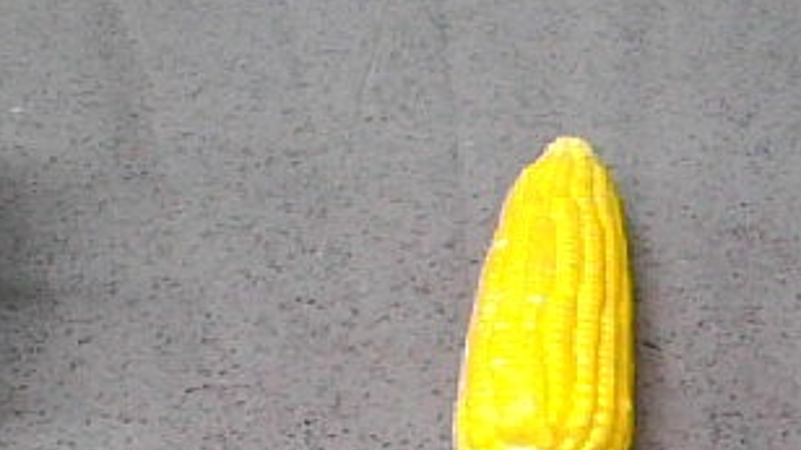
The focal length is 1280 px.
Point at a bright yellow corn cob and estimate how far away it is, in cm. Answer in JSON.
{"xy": [544, 401], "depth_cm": 35.2}
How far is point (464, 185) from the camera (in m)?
0.511
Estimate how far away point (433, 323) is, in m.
0.450
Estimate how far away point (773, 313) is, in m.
0.442
